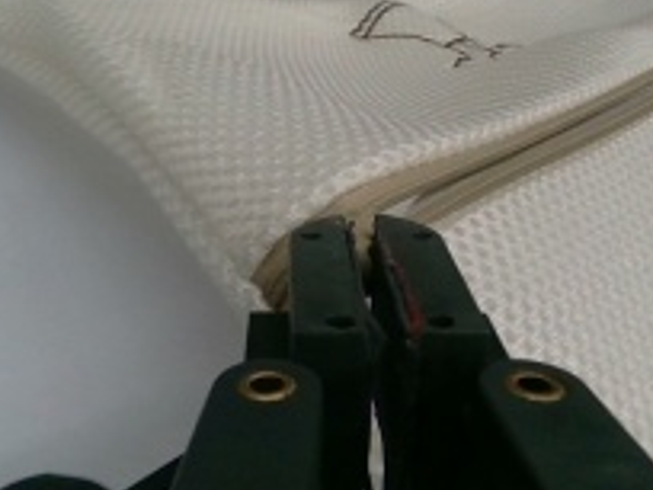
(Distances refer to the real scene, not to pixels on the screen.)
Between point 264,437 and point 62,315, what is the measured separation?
162 mm

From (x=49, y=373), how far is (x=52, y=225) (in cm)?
5.6

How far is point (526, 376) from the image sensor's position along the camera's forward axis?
7.6 centimetres

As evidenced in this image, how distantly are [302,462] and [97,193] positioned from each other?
0.657 feet

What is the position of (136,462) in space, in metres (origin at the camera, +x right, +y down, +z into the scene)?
(-0.052, 0.059, 0.187)

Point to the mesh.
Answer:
(507, 251)

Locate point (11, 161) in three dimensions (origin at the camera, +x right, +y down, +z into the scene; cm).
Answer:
(-11.4, -3.0, 24.3)

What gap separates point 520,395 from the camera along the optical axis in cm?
7.3

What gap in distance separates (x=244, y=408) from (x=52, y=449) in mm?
136

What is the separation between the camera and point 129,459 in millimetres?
187

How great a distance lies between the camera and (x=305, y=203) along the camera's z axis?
15.8 cm

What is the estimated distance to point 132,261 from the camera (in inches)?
9.06

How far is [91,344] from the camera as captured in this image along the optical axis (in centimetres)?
20.7

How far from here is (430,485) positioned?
0.084m

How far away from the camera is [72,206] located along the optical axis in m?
0.237
